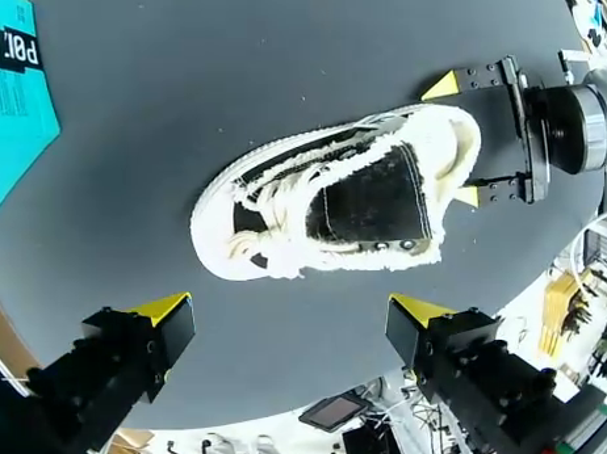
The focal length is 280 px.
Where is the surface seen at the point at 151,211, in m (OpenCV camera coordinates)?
(-0.145, -0.012, 0.239)

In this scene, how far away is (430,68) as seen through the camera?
0.724 feet

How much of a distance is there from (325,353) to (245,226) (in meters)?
0.210

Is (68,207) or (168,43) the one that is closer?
(168,43)

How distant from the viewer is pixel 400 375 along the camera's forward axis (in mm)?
1100

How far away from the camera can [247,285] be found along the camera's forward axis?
10.76 inches

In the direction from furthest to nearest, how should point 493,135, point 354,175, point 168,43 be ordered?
point 493,135
point 168,43
point 354,175

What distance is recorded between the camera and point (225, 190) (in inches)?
7.94

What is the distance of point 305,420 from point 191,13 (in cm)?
132.4

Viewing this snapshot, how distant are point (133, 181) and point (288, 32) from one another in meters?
0.200

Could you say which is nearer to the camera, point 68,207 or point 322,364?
point 68,207

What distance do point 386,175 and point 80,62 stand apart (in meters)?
0.311

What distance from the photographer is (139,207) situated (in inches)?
9.28

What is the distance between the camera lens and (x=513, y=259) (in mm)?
309

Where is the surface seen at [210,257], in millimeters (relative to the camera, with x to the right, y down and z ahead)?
(-73, 25, 212)

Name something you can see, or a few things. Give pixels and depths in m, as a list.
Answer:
- sneaker (342, 201): 0.164 m

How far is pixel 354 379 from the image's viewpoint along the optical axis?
0.340 metres

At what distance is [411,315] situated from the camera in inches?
3.50
